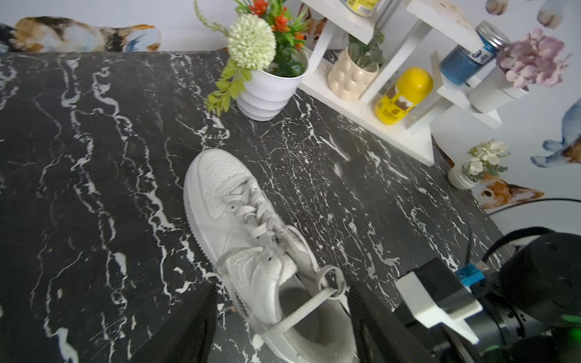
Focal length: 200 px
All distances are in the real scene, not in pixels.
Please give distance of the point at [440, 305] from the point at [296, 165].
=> Around 10.8 inches
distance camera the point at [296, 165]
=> Around 15.4 inches
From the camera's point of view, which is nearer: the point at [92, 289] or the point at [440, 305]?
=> The point at [440, 305]
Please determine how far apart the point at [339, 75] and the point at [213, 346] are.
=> Around 20.5 inches
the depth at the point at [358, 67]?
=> Around 17.4 inches
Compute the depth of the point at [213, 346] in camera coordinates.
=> Around 9.2 inches
